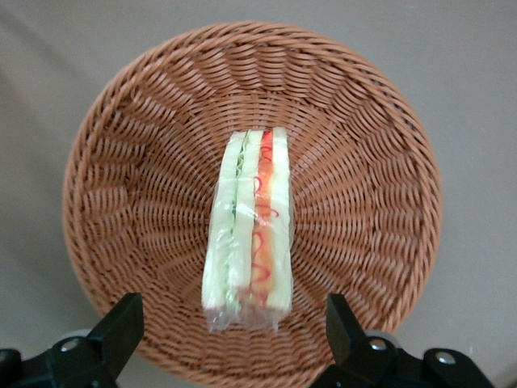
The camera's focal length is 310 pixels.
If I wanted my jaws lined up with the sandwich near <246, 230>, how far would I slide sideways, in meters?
right 0.004
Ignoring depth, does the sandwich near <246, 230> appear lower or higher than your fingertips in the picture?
higher
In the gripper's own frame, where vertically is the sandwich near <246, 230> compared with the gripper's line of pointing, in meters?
up 0.027
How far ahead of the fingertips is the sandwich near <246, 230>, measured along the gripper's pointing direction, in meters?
0.034
